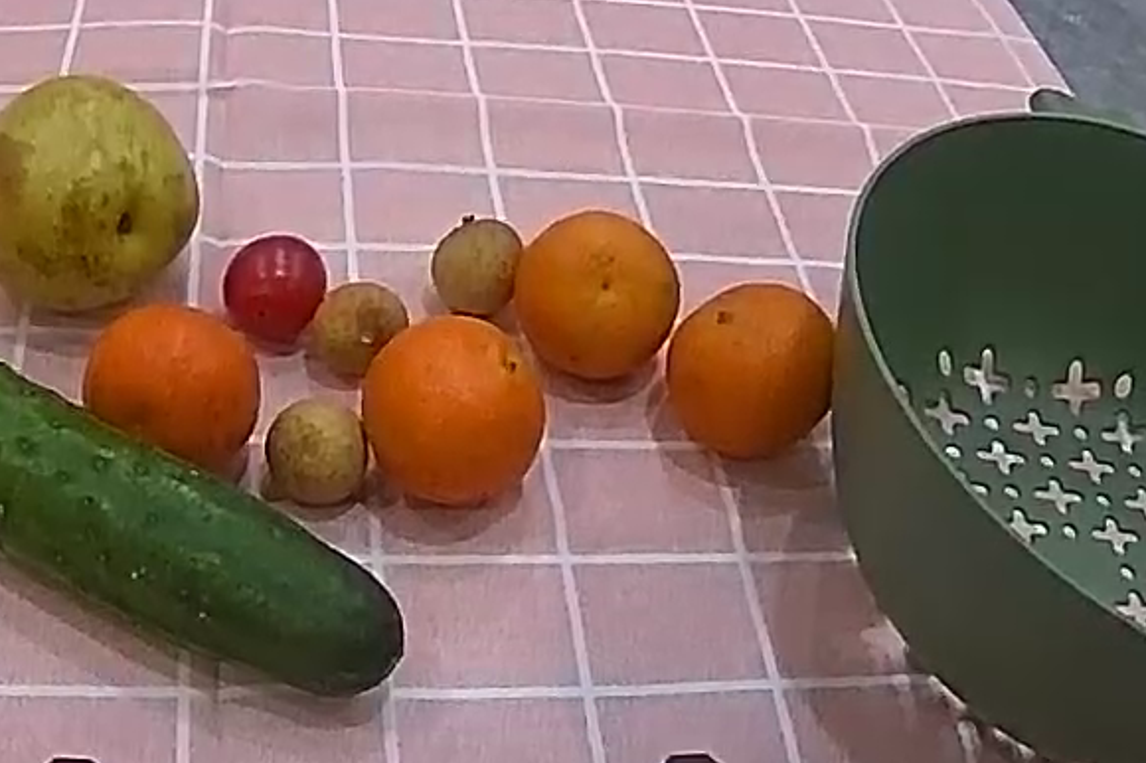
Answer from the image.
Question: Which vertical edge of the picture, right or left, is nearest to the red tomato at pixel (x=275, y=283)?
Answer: Left.

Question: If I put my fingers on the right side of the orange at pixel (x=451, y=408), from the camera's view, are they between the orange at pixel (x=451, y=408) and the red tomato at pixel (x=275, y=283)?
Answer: No.

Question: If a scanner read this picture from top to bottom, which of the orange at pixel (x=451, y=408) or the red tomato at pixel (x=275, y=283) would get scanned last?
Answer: The orange.

